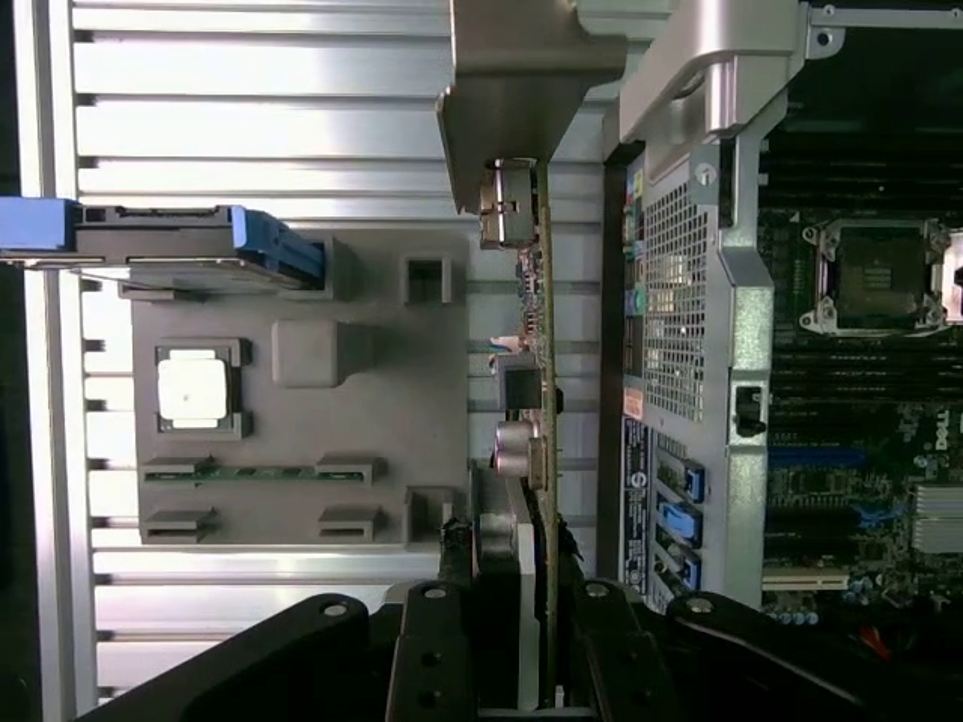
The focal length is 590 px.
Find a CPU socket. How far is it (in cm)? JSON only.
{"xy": [877, 263], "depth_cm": 37.9}
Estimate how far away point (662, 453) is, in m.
0.365
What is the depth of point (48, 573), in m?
0.397
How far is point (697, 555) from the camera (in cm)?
26.1
